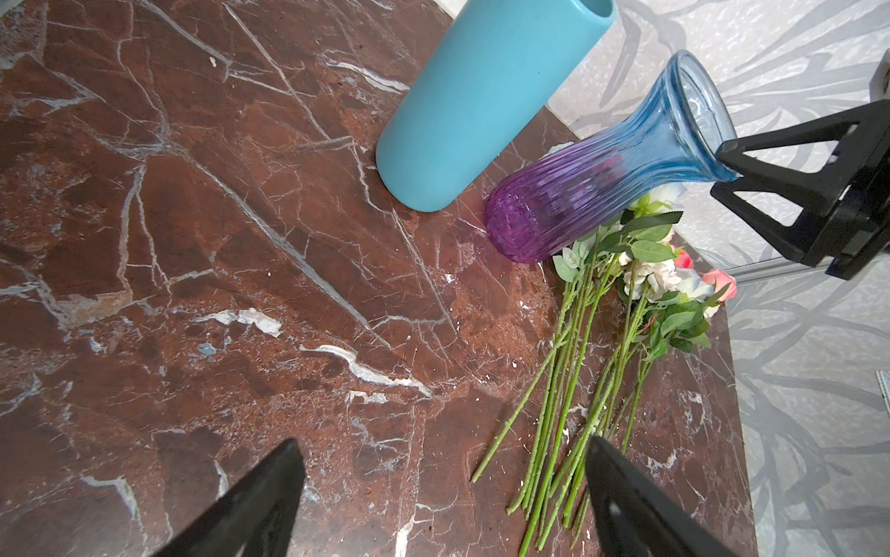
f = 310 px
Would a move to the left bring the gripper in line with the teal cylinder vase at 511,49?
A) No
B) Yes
A
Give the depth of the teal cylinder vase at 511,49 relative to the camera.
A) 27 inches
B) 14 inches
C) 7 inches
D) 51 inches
C
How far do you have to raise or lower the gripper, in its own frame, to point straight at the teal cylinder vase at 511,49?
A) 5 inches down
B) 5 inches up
B
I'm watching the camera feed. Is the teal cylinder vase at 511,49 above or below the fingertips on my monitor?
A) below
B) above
B
